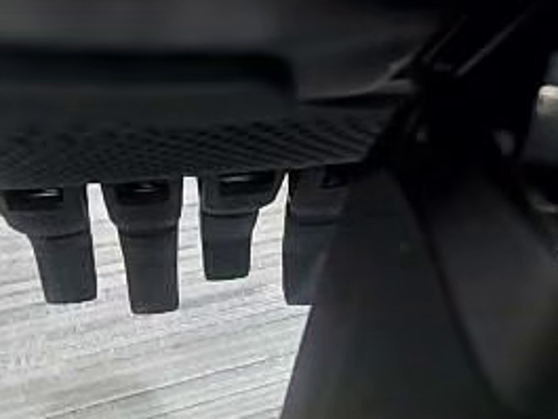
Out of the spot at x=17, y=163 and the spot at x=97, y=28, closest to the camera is the spot at x=97, y=28.
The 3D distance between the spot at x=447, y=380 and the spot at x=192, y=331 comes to 20.6 inches.
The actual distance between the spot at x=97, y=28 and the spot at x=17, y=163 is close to 1.2 inches.
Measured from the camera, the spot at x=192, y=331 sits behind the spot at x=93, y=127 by 19.6 inches.
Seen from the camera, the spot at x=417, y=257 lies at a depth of 2.7 inches.
